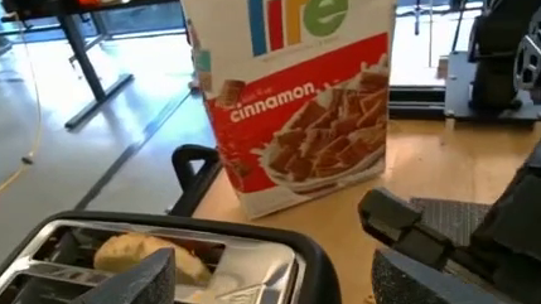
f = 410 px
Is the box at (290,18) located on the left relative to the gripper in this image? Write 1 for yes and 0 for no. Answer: 0
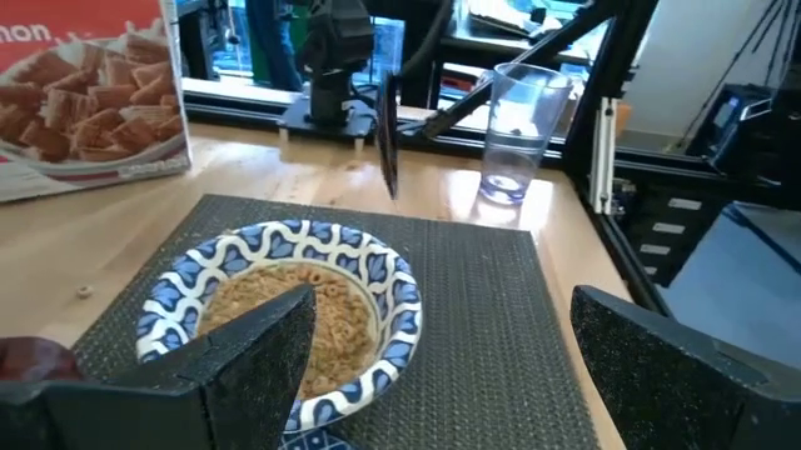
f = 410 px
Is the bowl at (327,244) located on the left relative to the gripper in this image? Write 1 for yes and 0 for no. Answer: 1
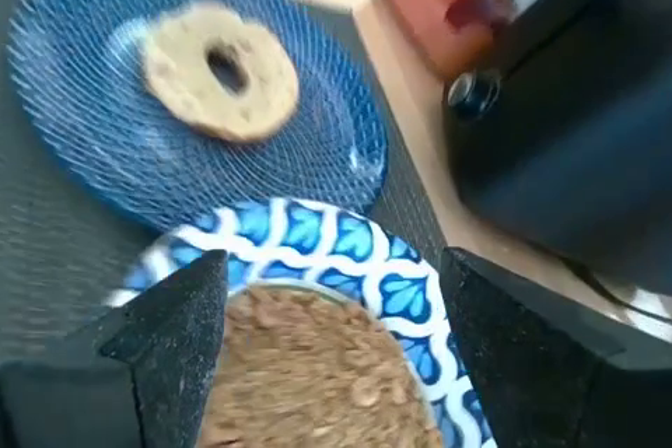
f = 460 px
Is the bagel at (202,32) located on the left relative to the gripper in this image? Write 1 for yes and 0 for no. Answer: 1
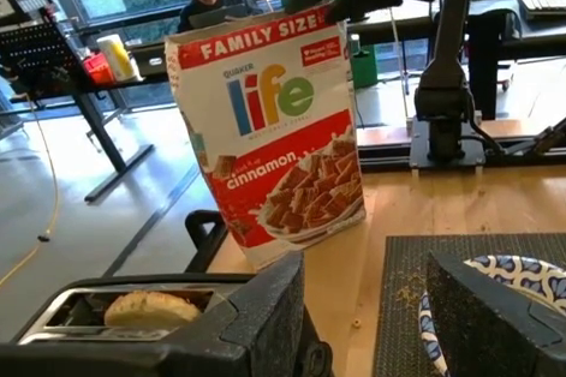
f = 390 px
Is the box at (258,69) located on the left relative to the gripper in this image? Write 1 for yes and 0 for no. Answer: 1
